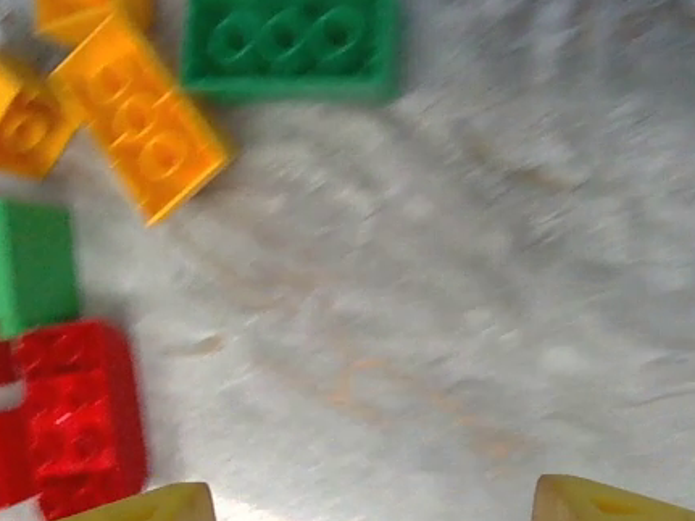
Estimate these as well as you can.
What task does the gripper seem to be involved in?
Picking up toy bricks
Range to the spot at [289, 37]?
By my estimate, the spot at [289, 37] is 19.1 centimeters from the camera.
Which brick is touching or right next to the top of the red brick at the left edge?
A green brick is right next to the top of the red brick.
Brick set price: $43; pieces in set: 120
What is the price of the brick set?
The brick set costs $43.
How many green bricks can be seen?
There are two green bricks.
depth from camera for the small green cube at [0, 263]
The small green cube at [0, 263] sits 20.0 centimeters from the camera.
